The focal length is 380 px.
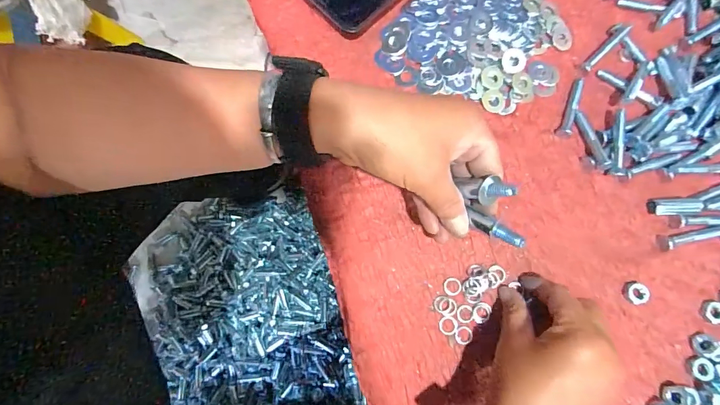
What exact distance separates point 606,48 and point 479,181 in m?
0.217

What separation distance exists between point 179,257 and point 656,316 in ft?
2.365

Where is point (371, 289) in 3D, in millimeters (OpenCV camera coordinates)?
(10, 71, 312)

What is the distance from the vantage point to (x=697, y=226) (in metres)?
0.326

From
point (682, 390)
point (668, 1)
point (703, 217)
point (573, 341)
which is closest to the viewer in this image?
point (573, 341)

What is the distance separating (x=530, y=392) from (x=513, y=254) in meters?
0.117

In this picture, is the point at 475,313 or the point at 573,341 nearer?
the point at 573,341

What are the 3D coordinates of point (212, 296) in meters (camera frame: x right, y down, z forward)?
(-0.263, 0.168, 0.683)

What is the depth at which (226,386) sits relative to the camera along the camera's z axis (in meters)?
0.665

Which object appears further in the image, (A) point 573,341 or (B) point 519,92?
(B) point 519,92

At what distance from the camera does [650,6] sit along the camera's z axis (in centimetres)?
36.3

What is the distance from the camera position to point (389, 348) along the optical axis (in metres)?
0.302

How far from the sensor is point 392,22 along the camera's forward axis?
346 mm

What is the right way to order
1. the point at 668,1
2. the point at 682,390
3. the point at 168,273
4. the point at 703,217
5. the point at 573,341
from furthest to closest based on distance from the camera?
the point at 168,273
the point at 668,1
the point at 703,217
the point at 682,390
the point at 573,341

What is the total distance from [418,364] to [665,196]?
0.253 metres

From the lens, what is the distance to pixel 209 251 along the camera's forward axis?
73.4 centimetres

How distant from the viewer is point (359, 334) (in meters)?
0.311

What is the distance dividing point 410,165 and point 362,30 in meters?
0.180

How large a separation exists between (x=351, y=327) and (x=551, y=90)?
27.4cm

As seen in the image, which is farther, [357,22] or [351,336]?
[357,22]

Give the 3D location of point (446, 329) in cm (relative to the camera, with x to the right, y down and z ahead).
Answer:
(6.9, 10.2, 30.6)

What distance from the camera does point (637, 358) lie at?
30.6 cm

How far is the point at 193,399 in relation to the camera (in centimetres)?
67.0
